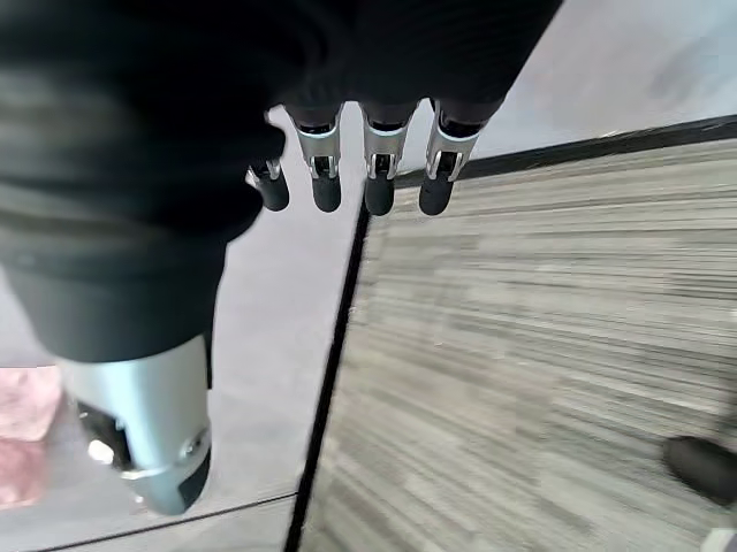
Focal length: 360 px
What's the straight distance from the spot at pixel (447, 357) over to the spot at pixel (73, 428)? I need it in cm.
68.5

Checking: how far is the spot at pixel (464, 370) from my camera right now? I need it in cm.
71.7

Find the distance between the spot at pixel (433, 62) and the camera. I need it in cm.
7.3

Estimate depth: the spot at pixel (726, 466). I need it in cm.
42.0

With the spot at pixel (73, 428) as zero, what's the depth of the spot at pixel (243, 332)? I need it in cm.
17.7

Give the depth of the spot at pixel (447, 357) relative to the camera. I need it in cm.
75.5

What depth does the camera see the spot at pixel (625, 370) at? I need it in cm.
52.8

